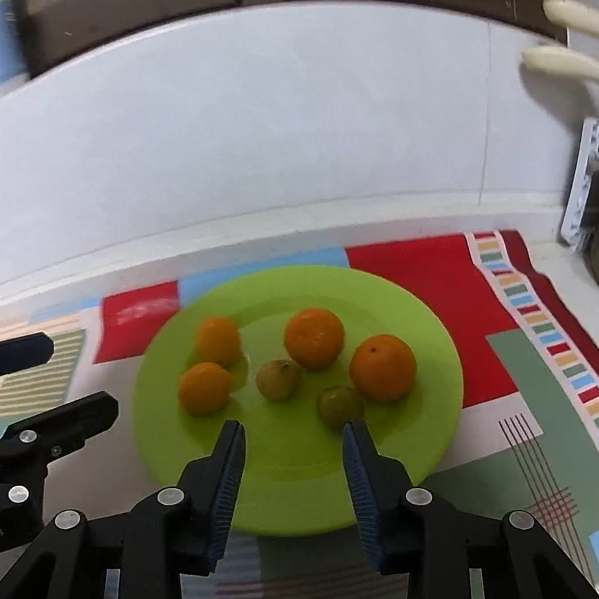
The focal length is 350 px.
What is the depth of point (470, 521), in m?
0.07
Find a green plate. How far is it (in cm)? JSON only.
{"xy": [293, 487], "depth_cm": 17.2}
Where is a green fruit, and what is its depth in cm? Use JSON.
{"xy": [340, 405], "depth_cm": 18.8}
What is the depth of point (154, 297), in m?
0.30
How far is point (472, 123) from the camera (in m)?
0.25
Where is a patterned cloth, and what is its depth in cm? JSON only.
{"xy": [551, 438], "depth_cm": 17.4}
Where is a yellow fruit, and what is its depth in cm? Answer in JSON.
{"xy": [203, 389], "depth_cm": 20.6}
